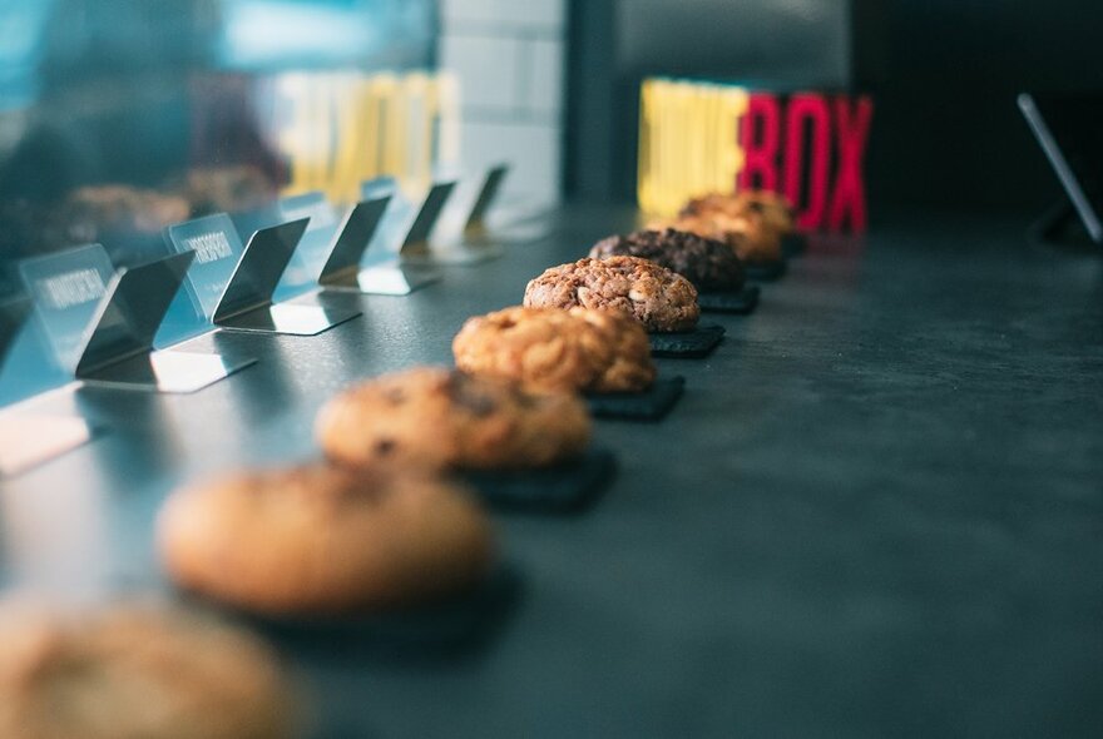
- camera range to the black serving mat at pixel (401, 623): 25.1 in
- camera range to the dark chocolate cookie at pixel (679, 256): 45.6 in
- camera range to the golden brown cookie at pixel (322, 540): 25.0 in
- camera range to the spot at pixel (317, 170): 63.0 in
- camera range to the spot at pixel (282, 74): 59.2 in
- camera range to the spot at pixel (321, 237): 48.4 in
